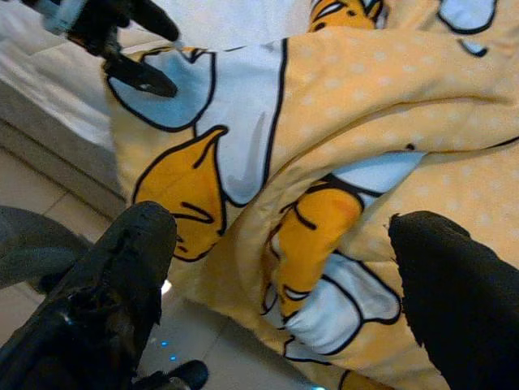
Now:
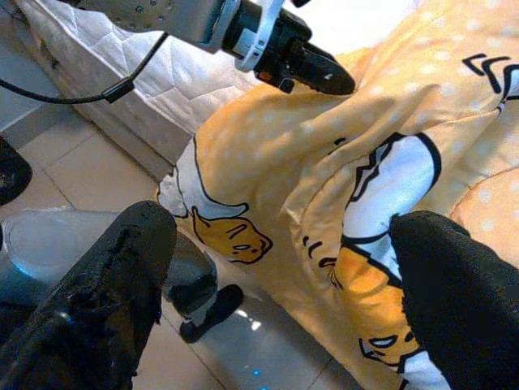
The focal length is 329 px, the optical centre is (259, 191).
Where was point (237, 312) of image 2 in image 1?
hidden
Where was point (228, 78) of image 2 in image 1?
hidden
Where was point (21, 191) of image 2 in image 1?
out of view
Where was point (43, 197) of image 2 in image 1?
out of view
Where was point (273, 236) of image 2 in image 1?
hidden
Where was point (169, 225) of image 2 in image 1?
on the gripper
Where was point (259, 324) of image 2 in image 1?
hidden
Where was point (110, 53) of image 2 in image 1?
out of view
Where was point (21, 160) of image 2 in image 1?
out of view
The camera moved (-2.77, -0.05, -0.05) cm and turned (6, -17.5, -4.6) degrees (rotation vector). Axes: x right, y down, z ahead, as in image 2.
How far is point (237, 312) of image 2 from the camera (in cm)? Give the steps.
In image 1: hidden, so can't triangulate
Estimated depth ≈ 81.9 cm
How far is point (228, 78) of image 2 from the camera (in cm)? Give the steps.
In image 1: hidden, so can't triangulate
Estimated depth ≈ 43.9 cm
